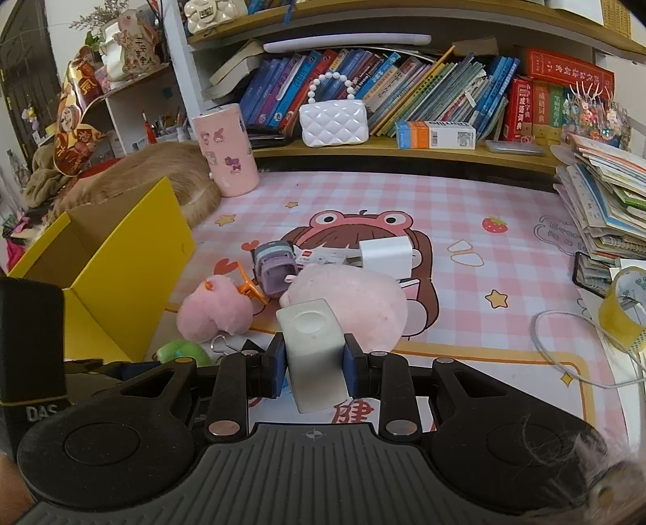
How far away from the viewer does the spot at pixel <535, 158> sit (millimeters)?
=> 406 millimeters
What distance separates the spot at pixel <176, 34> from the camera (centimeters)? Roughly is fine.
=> 42 centimeters
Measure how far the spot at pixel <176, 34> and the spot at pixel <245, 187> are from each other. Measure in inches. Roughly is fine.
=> 15 inches
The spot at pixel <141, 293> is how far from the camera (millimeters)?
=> 284 millimeters
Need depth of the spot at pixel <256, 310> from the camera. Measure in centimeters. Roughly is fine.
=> 30 centimeters
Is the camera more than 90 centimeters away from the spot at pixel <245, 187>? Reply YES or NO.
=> NO
